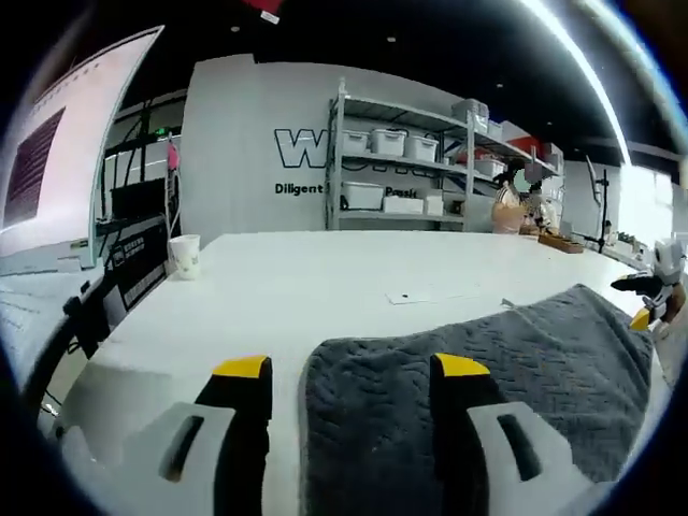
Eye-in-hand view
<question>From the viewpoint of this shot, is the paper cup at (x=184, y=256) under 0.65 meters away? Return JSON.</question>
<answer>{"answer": true}</answer>
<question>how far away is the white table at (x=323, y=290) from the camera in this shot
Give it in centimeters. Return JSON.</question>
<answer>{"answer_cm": 38.9}</answer>
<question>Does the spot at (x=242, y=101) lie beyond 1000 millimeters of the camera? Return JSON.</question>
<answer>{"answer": true}</answer>
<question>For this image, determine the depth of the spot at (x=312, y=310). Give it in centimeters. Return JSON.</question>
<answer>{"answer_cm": 32.5}</answer>
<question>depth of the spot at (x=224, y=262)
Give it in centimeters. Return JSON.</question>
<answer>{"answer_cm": 50.6}</answer>
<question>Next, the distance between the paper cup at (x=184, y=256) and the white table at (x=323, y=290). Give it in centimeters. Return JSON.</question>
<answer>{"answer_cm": 29.6}</answer>
